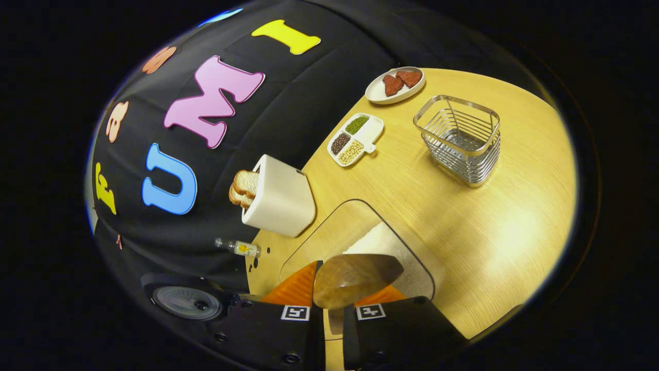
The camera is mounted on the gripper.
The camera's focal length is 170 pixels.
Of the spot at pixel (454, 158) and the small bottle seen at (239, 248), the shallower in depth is the spot at pixel (454, 158).
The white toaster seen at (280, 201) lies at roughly 0.342 m from the camera.
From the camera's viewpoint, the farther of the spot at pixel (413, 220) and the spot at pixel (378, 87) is the spot at pixel (378, 87).
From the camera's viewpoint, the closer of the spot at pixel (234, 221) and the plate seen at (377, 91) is the plate seen at (377, 91).
